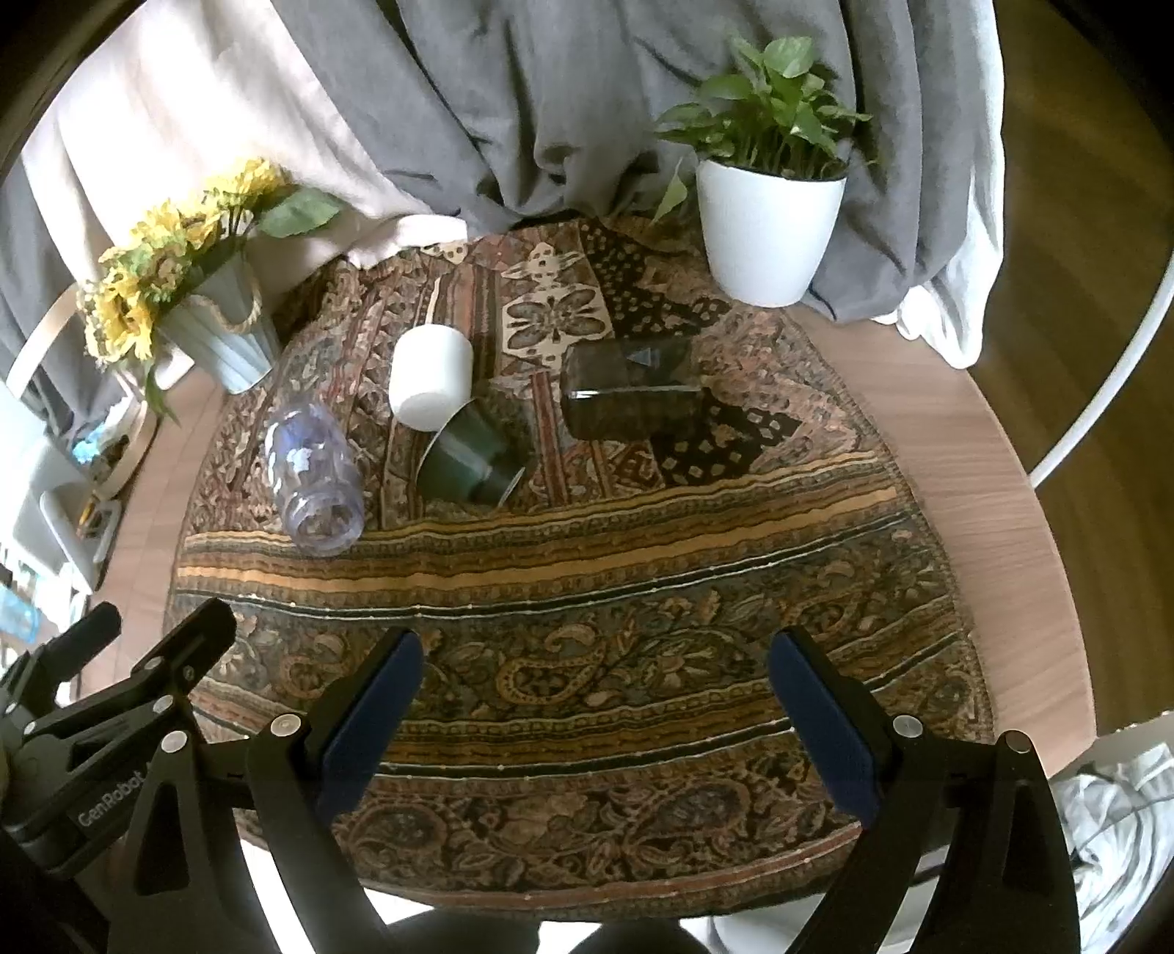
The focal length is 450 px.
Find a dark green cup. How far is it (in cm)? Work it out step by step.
Position in the image: (470, 461)
Endpoints: (436, 434), (504, 501)
Apparent size = sqrt((504 - 436)**2 + (501 - 434)**2) = 95 px
True size ~ 6.3 cm
Depth = focal length * true size / apparent size = 450 * 6.3 / 95 = 29.8 cm
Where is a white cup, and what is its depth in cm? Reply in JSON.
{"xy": [430, 385], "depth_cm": 30.9}
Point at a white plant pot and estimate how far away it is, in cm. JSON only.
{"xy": [768, 227], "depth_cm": 31.7}
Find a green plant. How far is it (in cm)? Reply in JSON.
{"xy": [756, 133], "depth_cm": 26.9}
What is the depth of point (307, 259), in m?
0.44
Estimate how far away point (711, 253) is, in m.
0.40
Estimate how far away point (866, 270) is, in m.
0.34
